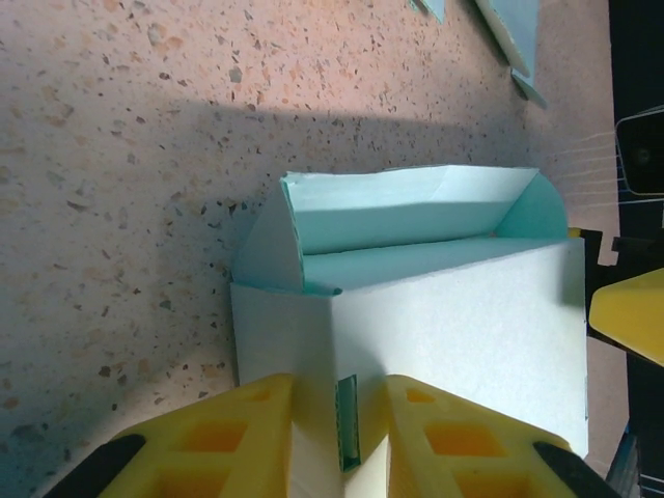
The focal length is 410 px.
Q1. Depth estimate for the spot at pixel column 100, row 33, please.
a: 1.7 inches
b: 3.6 inches
c: 7.7 inches
d: 16.4 inches
A1. b

Q2. Which has the larger distance to the camera, the box at column 446, row 342 or the spot at pixel column 620, row 229?
a: the spot at pixel column 620, row 229
b: the box at column 446, row 342
A2. a

Q3. Which is at a greater distance from the camera, the spot at pixel column 530, row 132 or the spot at pixel column 294, row 347?
a: the spot at pixel column 530, row 132
b: the spot at pixel column 294, row 347
A3. a

Q4. Is it the spot at pixel column 217, row 425 or the spot at pixel column 522, row 185 that's farther from the camera?
a: the spot at pixel column 522, row 185
b: the spot at pixel column 217, row 425
A4. a

Q5. Next, the distance between the spot at pixel column 217, row 425 and the spot at pixel column 160, row 448.
A5. 0.4 inches.

Q6. Please tell me the depth of the spot at pixel column 160, row 448 as seen from the camera.
a: 2.4 inches
b: 5.1 inches
A6. a

Q7. Give me the direct distance from the box at column 446, row 342 to the spot at pixel column 100, row 33.
a: 4.5 inches
b: 8.5 inches
A7. a

Q8. I'd like to know the distance between the spot at pixel column 522, row 185 and the spot at pixel column 530, row 132.
a: 9.9 inches
b: 3.7 inches
c: 2.2 inches
d: 6.0 inches
A8. d

